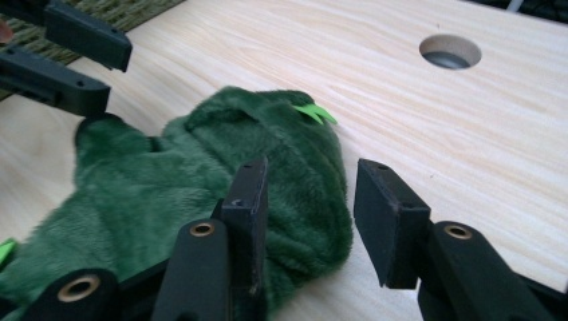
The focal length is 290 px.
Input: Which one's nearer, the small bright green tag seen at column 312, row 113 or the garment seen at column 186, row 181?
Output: the garment
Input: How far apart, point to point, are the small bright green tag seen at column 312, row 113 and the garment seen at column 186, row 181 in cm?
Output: 8.3 centimeters
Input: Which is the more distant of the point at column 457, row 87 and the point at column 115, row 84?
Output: the point at column 115, row 84
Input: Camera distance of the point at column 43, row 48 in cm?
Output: 26.6 centimeters
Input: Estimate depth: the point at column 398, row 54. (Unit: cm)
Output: 25.6 centimeters
